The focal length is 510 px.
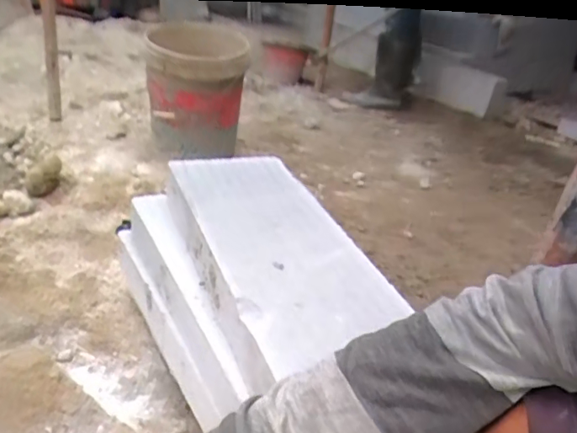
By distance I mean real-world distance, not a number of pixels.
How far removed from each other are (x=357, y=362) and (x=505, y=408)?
8.6 cm

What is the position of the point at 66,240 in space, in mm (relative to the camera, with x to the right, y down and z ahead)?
(-496, 54, 1143)

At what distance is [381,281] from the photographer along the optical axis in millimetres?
634

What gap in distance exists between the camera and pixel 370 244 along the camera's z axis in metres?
1.313

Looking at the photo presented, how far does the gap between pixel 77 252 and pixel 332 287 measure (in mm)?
721

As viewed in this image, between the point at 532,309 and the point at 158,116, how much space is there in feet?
4.574

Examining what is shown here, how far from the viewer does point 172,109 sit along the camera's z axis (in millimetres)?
1508

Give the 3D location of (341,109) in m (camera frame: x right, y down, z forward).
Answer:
(0.246, -0.502, 2.391)

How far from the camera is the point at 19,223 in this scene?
46.65 inches

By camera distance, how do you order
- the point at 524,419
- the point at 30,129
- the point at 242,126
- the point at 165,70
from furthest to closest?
1. the point at 242,126
2. the point at 30,129
3. the point at 165,70
4. the point at 524,419

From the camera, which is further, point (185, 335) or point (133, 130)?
point (133, 130)

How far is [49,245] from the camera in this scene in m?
1.119

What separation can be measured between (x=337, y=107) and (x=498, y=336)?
7.249 ft

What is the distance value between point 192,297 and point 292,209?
19.0 centimetres

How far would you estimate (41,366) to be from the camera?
0.812 m

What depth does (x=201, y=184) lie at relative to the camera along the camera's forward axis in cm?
78.8

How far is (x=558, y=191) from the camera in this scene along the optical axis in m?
1.777

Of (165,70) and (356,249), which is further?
(165,70)

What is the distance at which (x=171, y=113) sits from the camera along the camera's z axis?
150.8cm

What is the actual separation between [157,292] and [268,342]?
311 mm

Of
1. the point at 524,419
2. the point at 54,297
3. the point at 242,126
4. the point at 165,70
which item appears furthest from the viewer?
the point at 242,126

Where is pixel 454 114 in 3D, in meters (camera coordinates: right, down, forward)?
(0.836, -0.510, 2.570)

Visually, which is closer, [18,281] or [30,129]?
[18,281]
